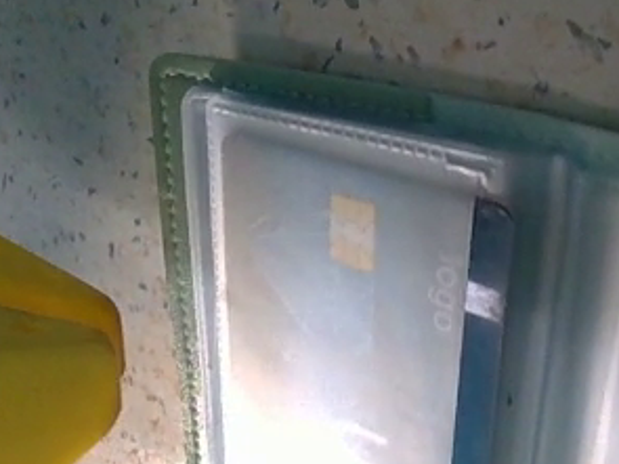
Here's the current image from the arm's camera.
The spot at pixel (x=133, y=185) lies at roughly 0.184 m from the camera.
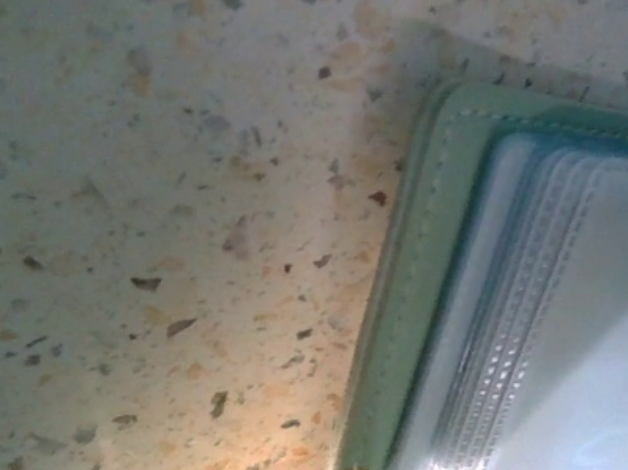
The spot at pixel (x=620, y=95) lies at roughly 0.092 m from the camera.
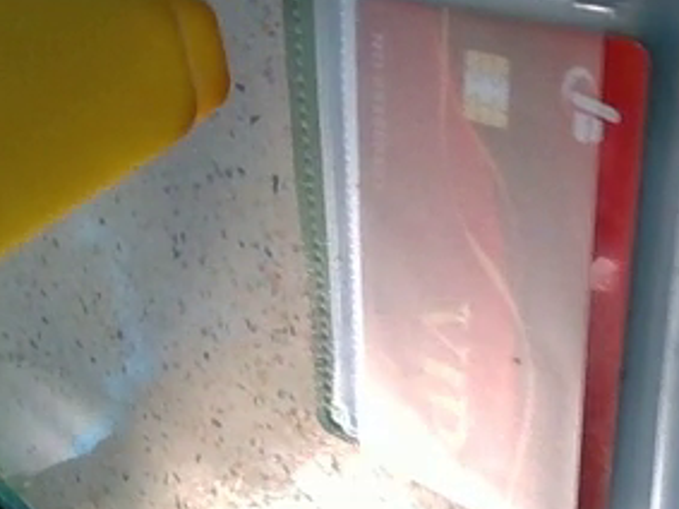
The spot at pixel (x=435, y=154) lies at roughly 0.150 m from the camera.
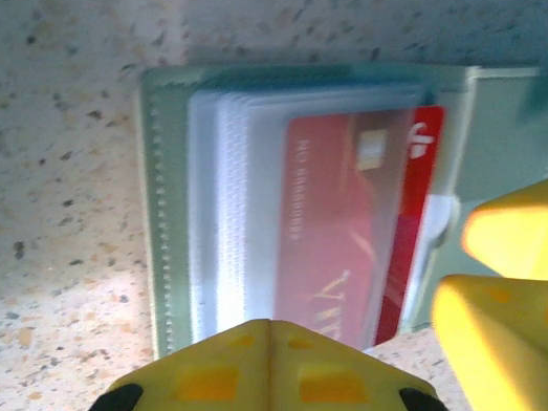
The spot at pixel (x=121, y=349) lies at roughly 0.115 m from the camera.
